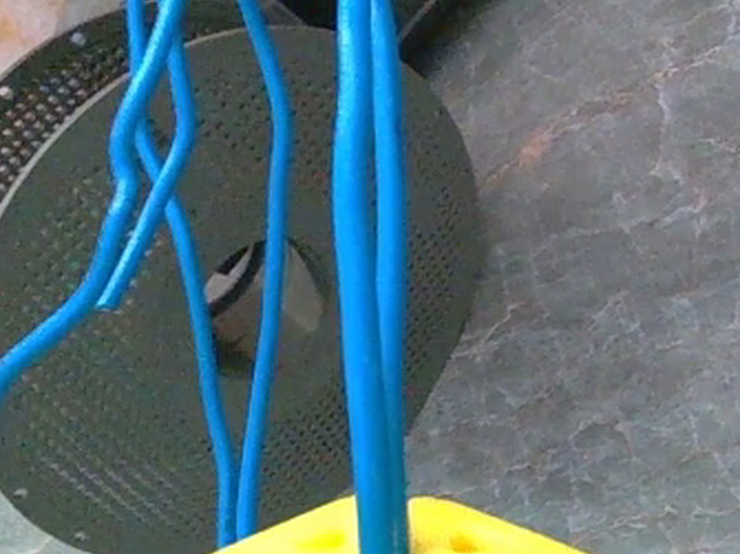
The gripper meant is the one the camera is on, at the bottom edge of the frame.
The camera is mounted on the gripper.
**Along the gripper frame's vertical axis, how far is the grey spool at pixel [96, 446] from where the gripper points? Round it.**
Move the gripper 4 in down.

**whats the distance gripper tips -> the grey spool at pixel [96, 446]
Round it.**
Something like 8 in.

